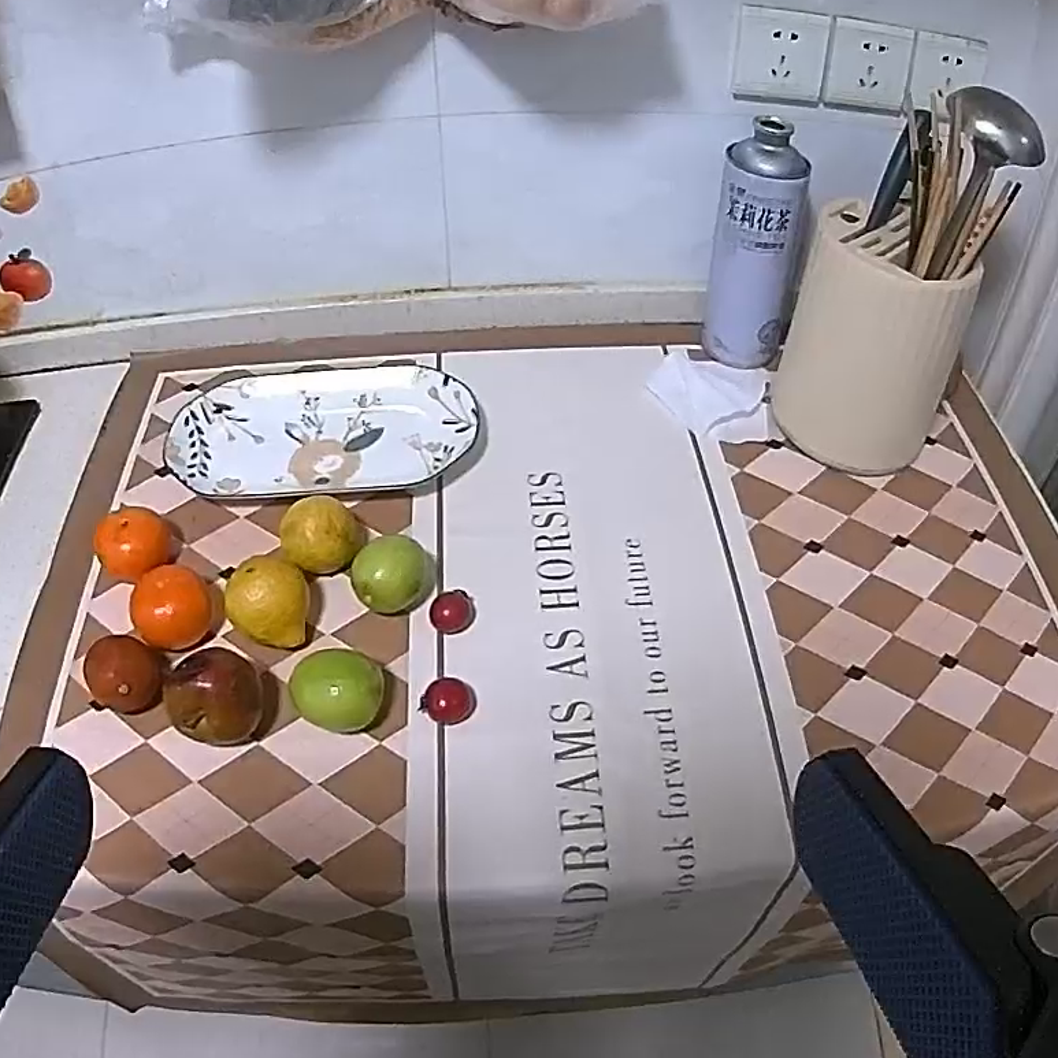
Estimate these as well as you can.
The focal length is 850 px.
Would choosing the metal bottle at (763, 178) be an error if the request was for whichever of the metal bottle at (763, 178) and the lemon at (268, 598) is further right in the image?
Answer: no
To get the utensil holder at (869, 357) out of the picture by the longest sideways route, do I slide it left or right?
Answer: left
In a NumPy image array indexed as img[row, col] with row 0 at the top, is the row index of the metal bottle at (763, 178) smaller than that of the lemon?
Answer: yes
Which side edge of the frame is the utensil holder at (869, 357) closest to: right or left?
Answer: right
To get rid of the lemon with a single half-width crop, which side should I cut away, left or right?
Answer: left
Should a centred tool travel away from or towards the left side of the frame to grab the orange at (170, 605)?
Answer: towards
